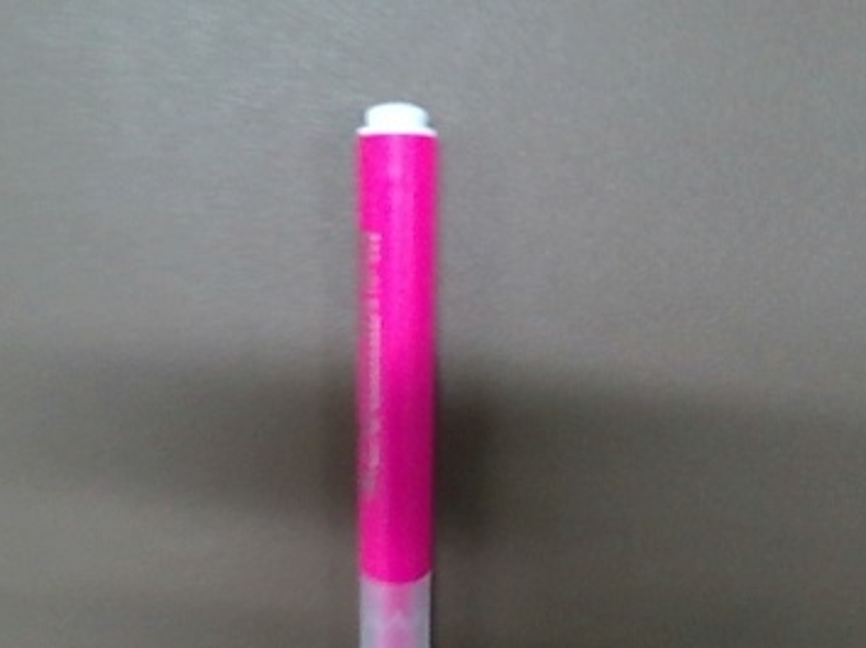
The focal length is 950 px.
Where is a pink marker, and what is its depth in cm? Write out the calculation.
Pixel: (395, 387)
Edges: (358, 420), (431, 420)
Span in the image = 431 − 358 = 73 px
True span ≈ 1.6 cm
Depth = focal length × true span ÷ span in the image = 950 × 1.6 ÷ 73 = 20.8 cm
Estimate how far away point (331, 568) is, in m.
0.217
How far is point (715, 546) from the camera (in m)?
0.219
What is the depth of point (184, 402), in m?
0.208
